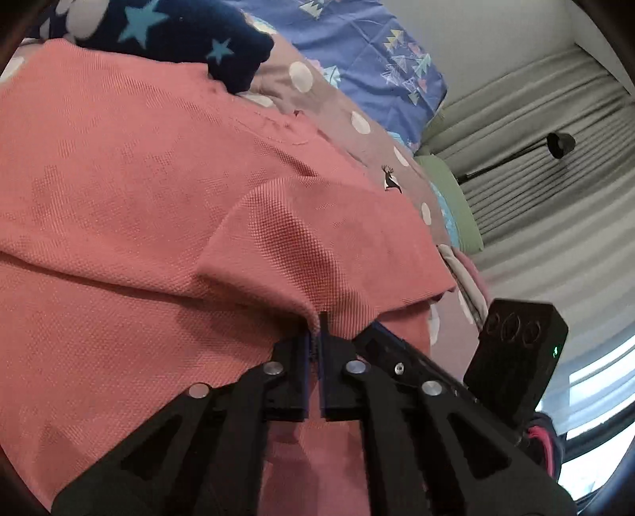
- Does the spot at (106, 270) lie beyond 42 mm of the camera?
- yep
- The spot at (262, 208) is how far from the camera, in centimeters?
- The distance from the camera to the spot at (262, 208) is 12.0 cm.
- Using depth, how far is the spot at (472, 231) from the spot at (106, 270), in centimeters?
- A straight line from the spot at (472, 231) to the spot at (106, 270) would be 113.1 cm long.
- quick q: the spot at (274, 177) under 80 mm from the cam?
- nope
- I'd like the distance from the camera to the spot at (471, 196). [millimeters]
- Measured from the camera, the spot at (471, 196) is 1055 mm away.
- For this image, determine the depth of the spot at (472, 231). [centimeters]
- Looking through the camera, the spot at (472, 231) is about 89.6 cm away.
